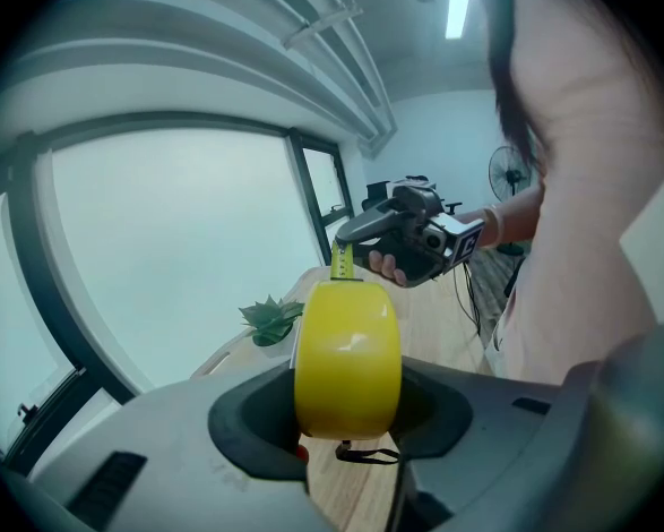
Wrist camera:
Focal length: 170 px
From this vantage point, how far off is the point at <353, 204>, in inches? 84.6
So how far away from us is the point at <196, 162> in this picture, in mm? 671
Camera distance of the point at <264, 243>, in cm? 108.1
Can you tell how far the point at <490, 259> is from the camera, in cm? 166.9
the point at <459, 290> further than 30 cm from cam yes
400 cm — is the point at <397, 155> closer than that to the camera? yes
